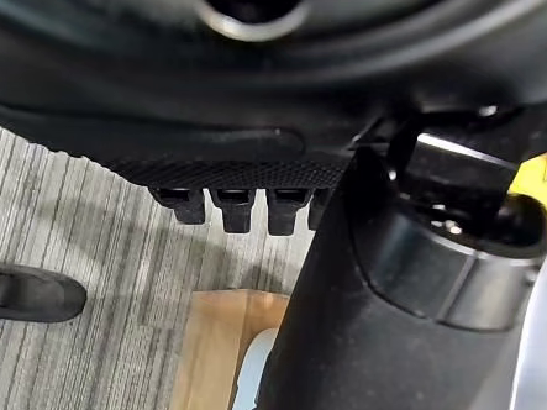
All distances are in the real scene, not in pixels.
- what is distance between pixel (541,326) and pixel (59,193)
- Close to 0.527m.
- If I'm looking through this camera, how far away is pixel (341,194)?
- 0.061m, roughly.
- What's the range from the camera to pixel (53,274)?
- Looks like 0.474m.
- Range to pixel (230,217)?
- Somewhere near 0.168m.
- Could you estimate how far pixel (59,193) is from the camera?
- I'd estimate 0.496m.
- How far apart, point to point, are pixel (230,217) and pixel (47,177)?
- My estimate is 0.429m.
